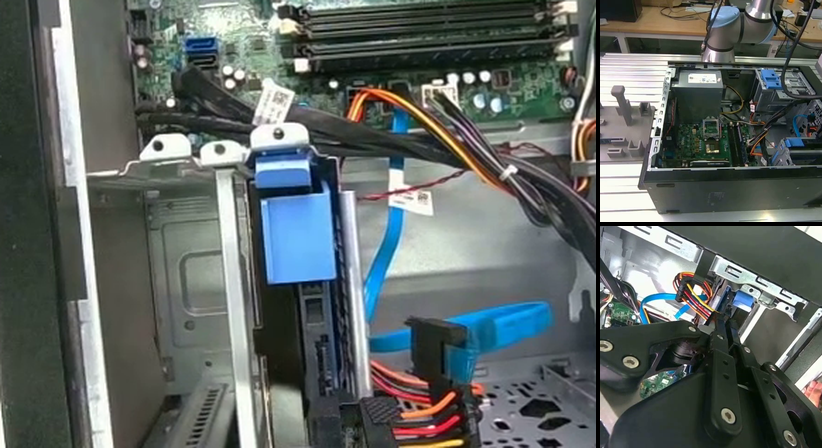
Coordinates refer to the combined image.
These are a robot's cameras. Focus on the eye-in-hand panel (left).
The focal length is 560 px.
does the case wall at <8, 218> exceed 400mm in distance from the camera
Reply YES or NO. NO
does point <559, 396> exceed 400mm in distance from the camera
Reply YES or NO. NO
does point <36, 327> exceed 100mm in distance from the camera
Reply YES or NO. YES
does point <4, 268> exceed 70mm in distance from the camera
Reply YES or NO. YES
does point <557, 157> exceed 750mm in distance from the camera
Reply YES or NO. NO
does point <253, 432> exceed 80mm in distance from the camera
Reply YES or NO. YES
